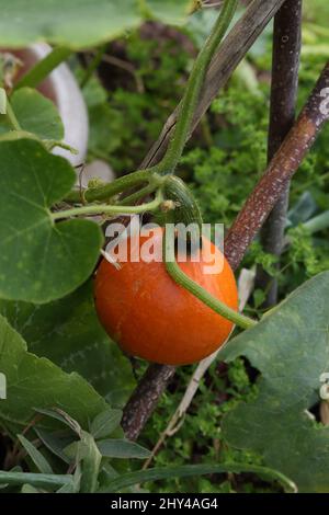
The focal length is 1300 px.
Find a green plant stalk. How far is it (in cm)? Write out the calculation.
Location: (194, 471)
Opposite edges: (100, 489), (293, 482)
Span in the image = √((293 − 100)² + (489 − 482)²) = 193 px
Actual span ≈ 18.8 cm
Depth = focal length × actual span ÷ span in the image = 1300 × 18.8 ÷ 193 = 126.6 cm
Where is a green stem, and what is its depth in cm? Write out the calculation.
Location: (109, 209)
Opposite edges: (52, 215), (160, 203)
Span in the image = √((160 − 52)² + (215 − 203)²) = 109 px
Actual span ≈ 10.3 cm
Depth = focal length × actual span ÷ span in the image = 1300 × 10.3 ÷ 109 = 122.8 cm
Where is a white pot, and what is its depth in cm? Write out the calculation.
Location: (61, 100)
Opposite edges: (35, 44), (83, 161)
Span in the image = √((83 − 35)² + (161 − 44)²) = 126 px
Actual span ≈ 19.5 cm
Depth = focal length × actual span ÷ span in the image = 1300 × 19.5 ÷ 126 = 201.2 cm
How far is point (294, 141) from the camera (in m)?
1.430
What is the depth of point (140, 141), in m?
2.276
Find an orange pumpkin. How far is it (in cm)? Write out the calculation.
Location: (163, 308)
Opposite edges: (94, 296), (231, 322)
Span in the image = √((231 − 94)² + (322 − 296)²) = 139 px
Actual span ≈ 14.3 cm
Depth = focal length × actual span ÷ span in the image = 1300 × 14.3 ÷ 139 = 133.7 cm
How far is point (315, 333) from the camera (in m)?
1.253
